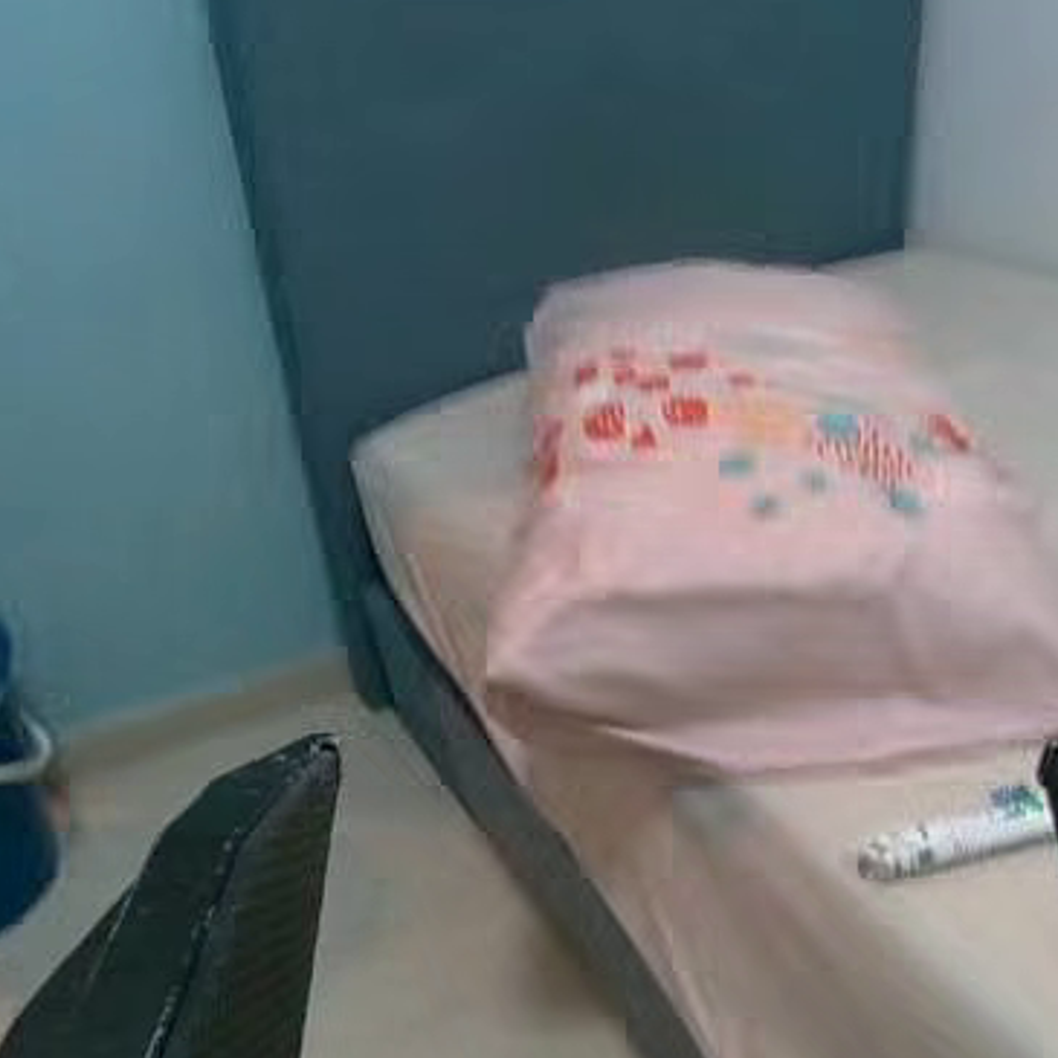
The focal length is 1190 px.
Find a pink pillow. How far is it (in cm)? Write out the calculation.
Pixel: (775, 572)
Edges: (535, 499), (1048, 550)
Size in the image = sqrt((1048 - 535)^2 + (550 - 499)^2) = 516 px
True size ≈ 32.9 cm
Depth = focal length * true size / size in the image = 1190 * 32.9 / 516 = 75.9 cm
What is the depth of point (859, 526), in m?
0.713
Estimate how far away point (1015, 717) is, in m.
0.717
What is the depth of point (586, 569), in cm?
71.5
